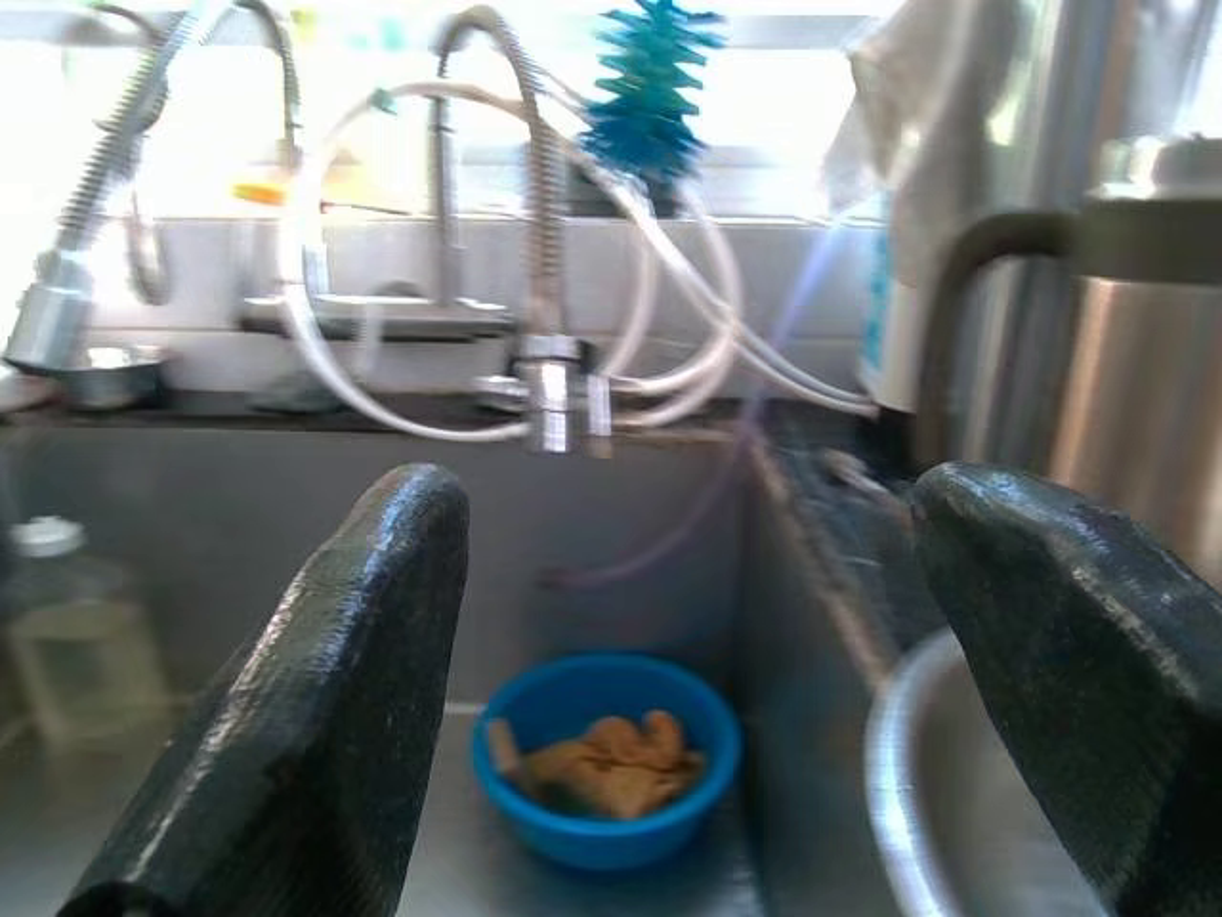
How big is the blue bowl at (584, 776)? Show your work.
True size ≈ 14.8 cm
Edge pixels: (533, 847), (669, 662)
Size in the image = √((669 - 533)² + (847 - 662)²) = 230 px
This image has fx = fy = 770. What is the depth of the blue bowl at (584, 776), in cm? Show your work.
Depth = focal length × true size / size in the image = 770 × 14.8 / 230 = 49.5 cm
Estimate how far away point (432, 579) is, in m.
0.08
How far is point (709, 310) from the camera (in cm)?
48.5
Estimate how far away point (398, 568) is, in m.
0.07
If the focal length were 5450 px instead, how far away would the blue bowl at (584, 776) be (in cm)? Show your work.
Depth = focal length × true size / size in the image = 5450 × 14.8 / 230 = 350.7 cm
